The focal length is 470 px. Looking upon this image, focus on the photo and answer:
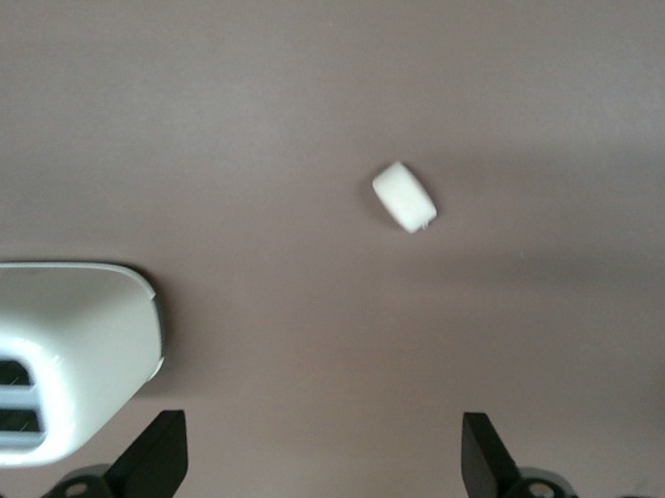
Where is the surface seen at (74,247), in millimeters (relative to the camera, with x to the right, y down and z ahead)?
(-271, -2, 503)

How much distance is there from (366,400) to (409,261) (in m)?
0.17

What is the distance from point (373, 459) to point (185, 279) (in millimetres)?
294

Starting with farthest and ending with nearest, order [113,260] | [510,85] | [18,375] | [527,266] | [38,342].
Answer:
[113,260]
[527,266]
[510,85]
[18,375]
[38,342]

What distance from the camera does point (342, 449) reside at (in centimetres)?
53.3

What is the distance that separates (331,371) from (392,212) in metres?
0.20

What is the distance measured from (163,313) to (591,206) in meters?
0.46

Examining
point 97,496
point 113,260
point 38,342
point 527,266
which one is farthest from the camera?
point 113,260

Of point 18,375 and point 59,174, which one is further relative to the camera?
point 59,174

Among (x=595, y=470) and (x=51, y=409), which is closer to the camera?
(x=51, y=409)

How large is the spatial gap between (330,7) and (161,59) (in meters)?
0.17

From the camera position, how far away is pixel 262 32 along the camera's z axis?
438 millimetres

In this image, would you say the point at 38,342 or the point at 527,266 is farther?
the point at 527,266

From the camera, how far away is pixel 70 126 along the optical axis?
1.556 feet

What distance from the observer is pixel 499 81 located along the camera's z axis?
430mm

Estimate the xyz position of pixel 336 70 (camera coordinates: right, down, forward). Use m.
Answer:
(0.004, -0.166, 0.441)

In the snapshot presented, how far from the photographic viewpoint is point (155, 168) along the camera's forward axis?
47.6 centimetres

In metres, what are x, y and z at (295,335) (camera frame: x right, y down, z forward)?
(-0.039, 0.093, 0.505)

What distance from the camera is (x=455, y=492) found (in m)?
0.53

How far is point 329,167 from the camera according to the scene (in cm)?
46.2

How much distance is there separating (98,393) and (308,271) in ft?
0.71

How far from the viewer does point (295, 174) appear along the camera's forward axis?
18.35 inches

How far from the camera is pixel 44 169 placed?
487mm
